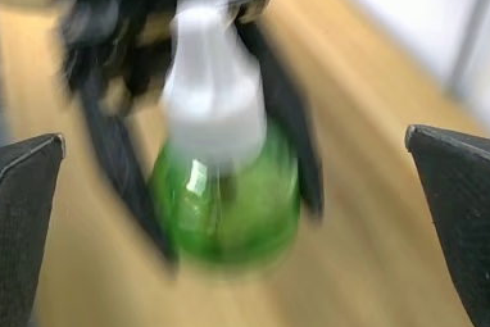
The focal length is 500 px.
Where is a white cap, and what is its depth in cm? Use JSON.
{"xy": [213, 90], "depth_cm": 12.3}
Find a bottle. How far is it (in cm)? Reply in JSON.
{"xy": [225, 176], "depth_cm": 13.5}
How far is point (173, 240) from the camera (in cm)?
14.1
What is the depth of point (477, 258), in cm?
7.8
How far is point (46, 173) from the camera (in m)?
0.09
